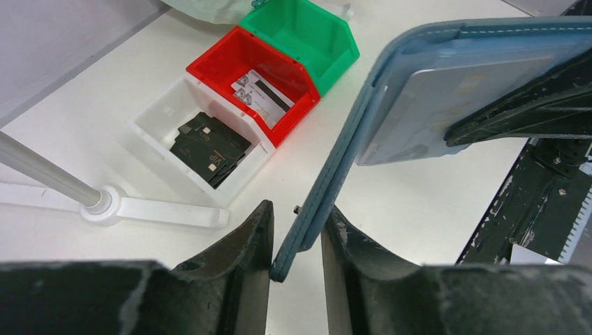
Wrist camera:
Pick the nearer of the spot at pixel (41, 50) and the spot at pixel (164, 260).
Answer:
the spot at pixel (164, 260)
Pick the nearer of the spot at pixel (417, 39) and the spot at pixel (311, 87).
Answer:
the spot at pixel (417, 39)
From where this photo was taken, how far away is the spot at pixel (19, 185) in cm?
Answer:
45 cm
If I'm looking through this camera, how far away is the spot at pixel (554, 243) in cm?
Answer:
46 cm
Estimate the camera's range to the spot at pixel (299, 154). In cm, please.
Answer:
50 cm
